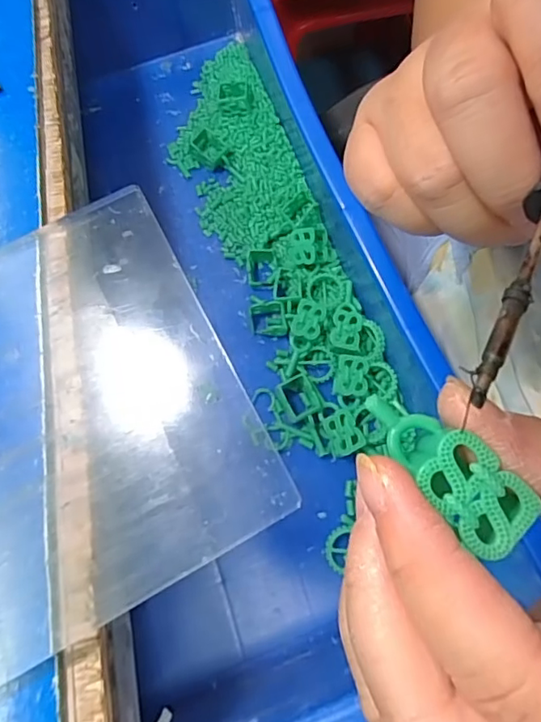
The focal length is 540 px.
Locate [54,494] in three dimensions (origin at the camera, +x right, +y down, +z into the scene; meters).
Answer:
(-0.070, 0.040, 0.186)

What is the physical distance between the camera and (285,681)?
11.10 inches

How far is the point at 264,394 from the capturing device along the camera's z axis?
328 millimetres

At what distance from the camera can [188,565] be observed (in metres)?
0.18

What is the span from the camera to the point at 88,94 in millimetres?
383

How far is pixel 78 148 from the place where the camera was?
0.866 ft

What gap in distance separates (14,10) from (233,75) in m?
0.17

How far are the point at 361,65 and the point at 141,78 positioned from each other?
88.8cm

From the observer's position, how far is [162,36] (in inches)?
14.56

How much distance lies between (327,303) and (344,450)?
0.09 meters

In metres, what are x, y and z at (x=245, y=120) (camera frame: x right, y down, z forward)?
(-0.018, -0.177, 0.364)

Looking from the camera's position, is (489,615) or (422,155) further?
(422,155)

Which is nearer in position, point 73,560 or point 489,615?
point 489,615

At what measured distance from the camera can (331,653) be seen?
29.6 cm

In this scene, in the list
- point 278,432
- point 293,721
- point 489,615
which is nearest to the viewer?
point 489,615

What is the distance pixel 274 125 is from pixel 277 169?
1.37 inches

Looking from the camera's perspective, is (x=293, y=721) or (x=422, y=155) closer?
(x=422, y=155)

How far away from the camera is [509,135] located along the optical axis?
112 millimetres

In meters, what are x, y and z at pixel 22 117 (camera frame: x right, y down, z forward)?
(-0.109, -0.109, 0.223)

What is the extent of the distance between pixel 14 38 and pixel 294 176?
184mm

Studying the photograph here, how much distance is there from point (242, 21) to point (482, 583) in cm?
40.6

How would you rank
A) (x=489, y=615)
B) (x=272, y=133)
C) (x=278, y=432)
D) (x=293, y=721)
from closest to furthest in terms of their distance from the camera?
(x=489, y=615), (x=293, y=721), (x=278, y=432), (x=272, y=133)

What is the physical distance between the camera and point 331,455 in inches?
12.73
